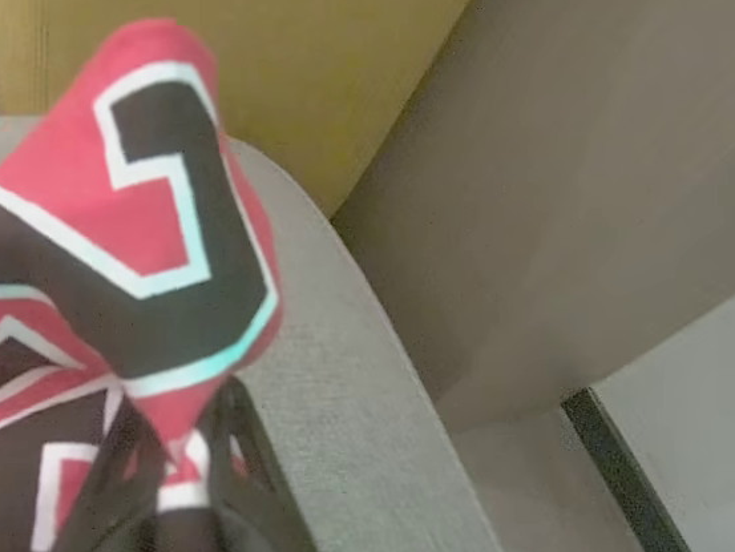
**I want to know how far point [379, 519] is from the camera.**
0.243 meters

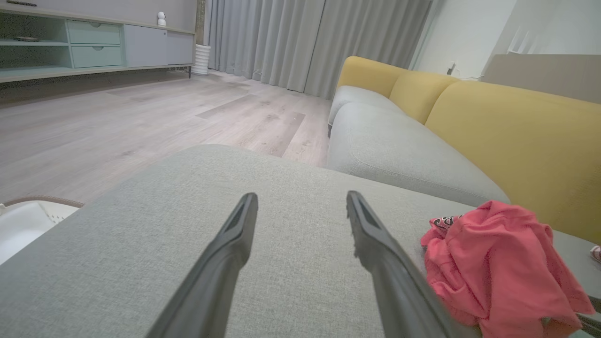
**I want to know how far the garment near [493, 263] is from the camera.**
0.200 meters

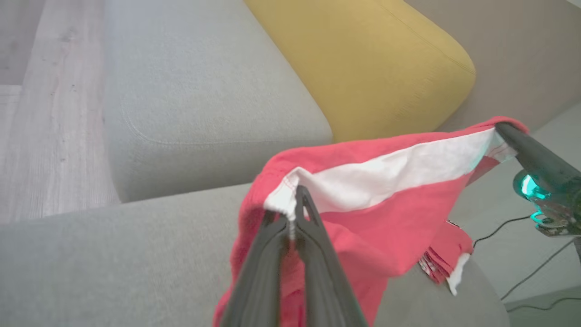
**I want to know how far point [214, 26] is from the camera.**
0.711 meters

